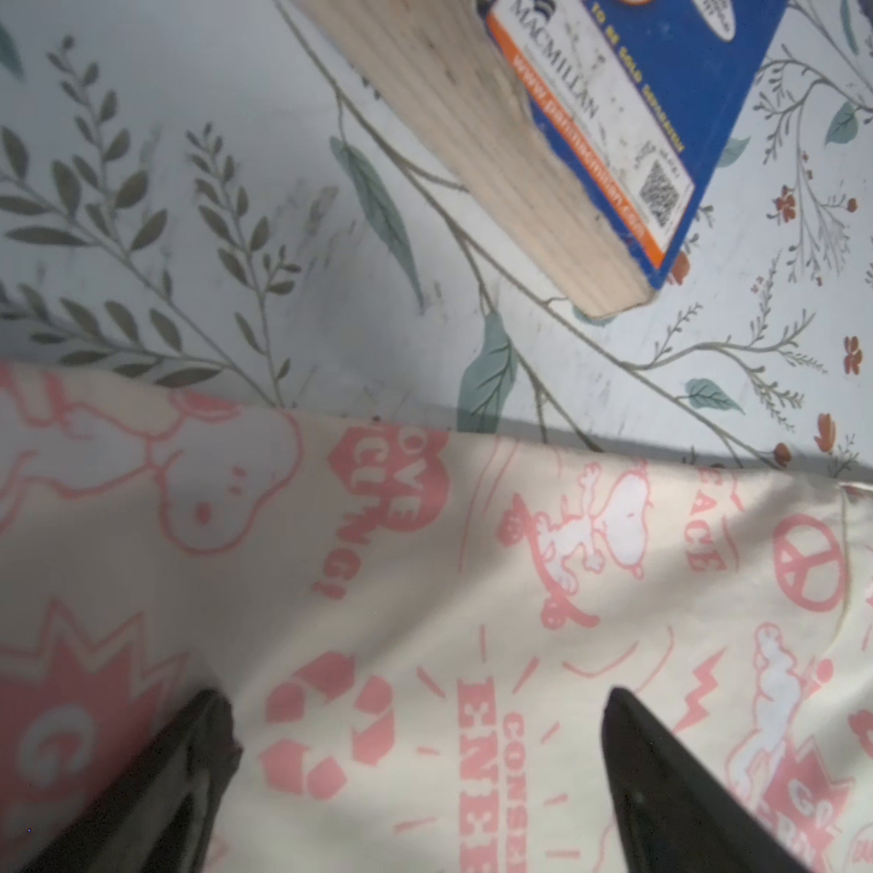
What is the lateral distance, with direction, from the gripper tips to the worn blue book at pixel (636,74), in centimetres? Right: 5.6 cm.
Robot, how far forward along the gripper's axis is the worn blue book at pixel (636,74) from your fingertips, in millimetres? 83 mm.
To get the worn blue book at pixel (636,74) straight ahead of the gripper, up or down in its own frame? Up.
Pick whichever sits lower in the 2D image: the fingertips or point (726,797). Point (726,797).
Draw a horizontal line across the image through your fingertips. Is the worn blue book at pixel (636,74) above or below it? Above.
